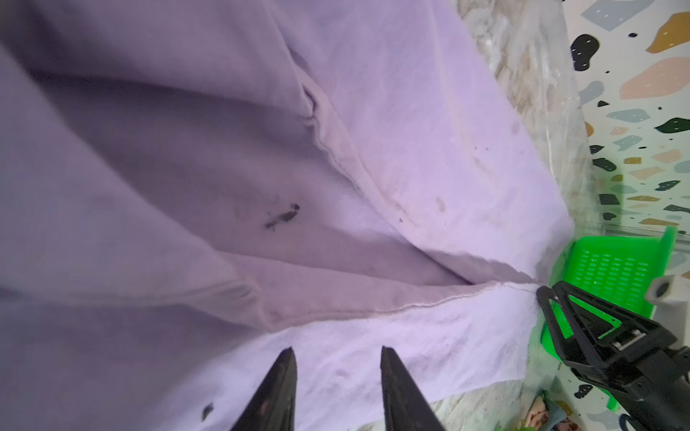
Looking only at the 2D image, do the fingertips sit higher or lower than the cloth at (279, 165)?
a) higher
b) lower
b
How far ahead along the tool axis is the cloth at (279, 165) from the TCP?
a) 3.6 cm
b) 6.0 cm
a
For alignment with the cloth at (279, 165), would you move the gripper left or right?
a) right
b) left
b
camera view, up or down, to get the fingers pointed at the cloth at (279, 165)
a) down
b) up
b
